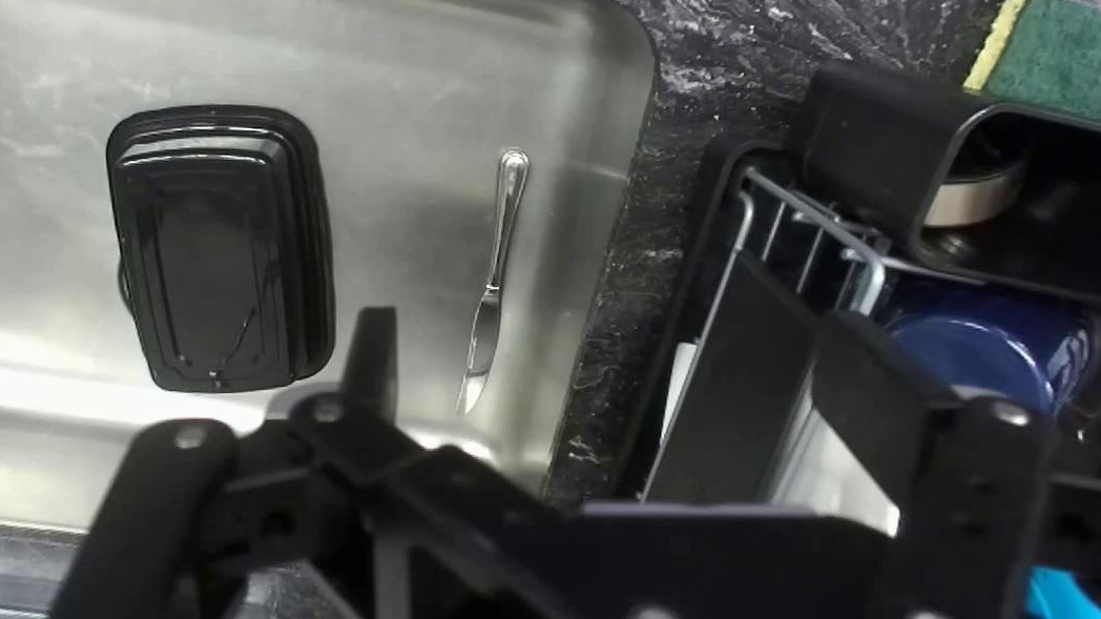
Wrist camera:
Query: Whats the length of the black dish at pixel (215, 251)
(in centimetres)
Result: Looks like 22.0 centimetres.
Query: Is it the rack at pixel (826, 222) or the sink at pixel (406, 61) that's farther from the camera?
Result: That's the sink.
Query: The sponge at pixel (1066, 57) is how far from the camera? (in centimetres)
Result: About 38.6 centimetres.
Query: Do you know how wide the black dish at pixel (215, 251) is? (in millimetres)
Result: I'd say 149 millimetres.
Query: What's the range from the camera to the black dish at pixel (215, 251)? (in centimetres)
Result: Looks like 55.2 centimetres.
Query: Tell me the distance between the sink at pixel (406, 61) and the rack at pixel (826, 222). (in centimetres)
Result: approx 31.9 centimetres
